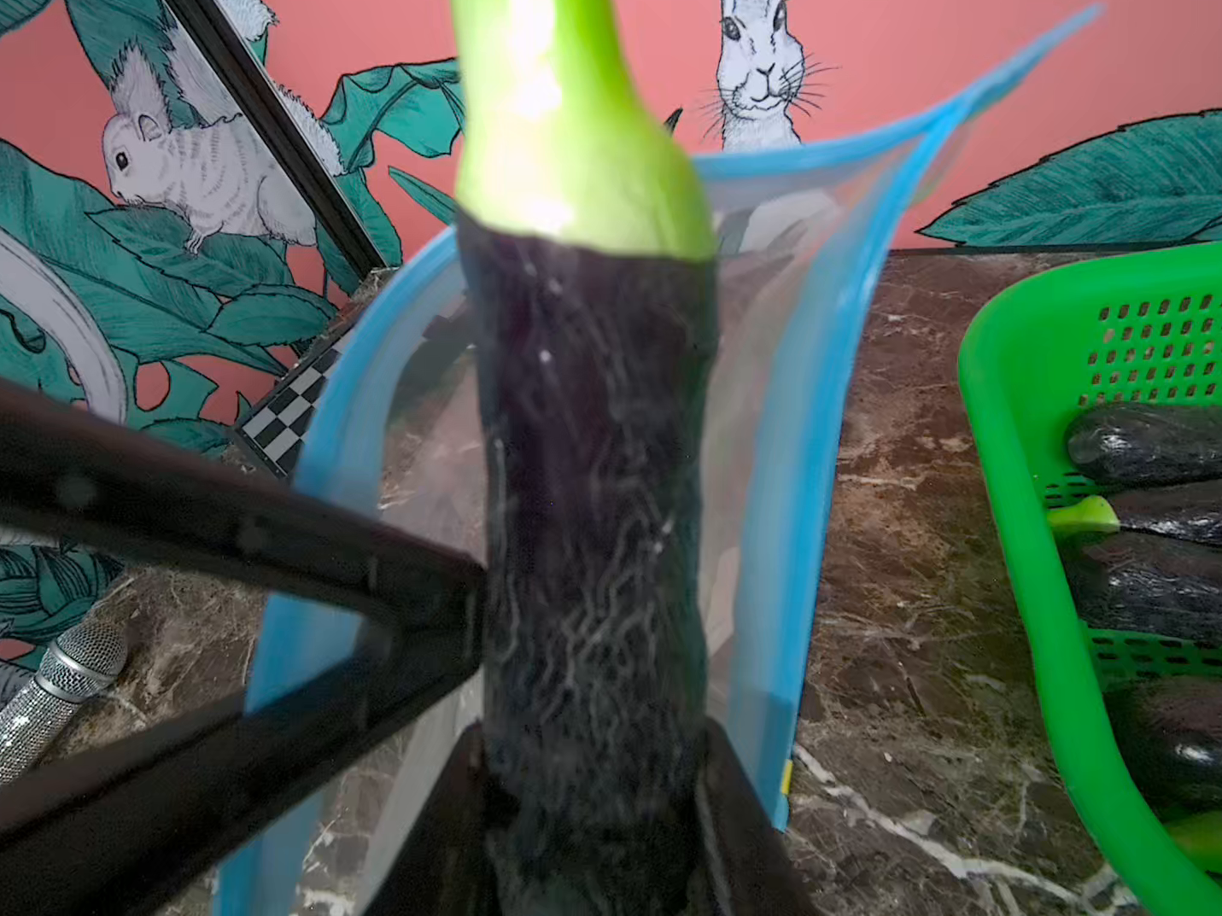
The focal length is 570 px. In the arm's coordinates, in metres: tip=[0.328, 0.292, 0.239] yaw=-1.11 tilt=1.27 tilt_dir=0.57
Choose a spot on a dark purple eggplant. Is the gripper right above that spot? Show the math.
Dark purple eggplant: at (1149, 583)
Spot straight below the gripper: (585, 746)
Offset right in the image ≈ 0.186 m
Offset up in the image ≈ 0.093 m
Image right, in the arm's axes = (cos(yaw), sin(yaw)) = (cos(-1.11), sin(-1.11)) = (0.445, -0.896)
Image up, in the arm's axes = (-sin(yaw), cos(yaw)) = (0.896, 0.445)
Move = offset right * image right + offset up * image up = 0.186 * (0.445, -0.896) + 0.093 * (0.896, 0.445) = (0.166, -0.125) m
New position = tip + move = (0.328, 0.292) + (0.166, -0.125) = (0.494, 0.167) m
Distance to move = sqrt(0.166^2 + (-0.125)^2) = 0.208 m
Lined up (within 0.02 m)? 0.208 >= 0.02, so no
